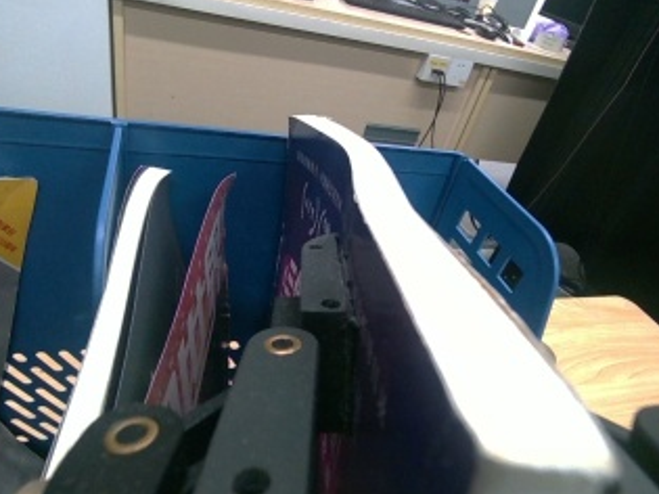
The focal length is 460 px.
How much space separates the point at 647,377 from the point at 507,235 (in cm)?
50.1

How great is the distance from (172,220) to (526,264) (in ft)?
0.505

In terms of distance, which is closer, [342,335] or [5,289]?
[342,335]

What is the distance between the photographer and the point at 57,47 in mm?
1150

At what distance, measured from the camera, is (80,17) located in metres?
1.122

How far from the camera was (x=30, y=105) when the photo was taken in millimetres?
1219

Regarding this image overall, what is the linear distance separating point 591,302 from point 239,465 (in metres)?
0.728

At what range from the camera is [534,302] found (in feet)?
0.633

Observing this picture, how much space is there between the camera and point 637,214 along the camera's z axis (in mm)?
1480

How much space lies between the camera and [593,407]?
0.502m

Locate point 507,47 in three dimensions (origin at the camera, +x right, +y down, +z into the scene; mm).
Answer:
(597, -673, 1543)

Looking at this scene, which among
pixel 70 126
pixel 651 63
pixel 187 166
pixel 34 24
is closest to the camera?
pixel 70 126

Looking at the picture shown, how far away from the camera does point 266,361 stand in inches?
2.75

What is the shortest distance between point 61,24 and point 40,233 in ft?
3.989

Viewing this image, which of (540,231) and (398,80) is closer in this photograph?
(540,231)

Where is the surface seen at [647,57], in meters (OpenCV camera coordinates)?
(0.896, -0.535, 1.305)

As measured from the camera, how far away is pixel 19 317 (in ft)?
0.712

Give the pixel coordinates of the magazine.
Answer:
(413, 310)
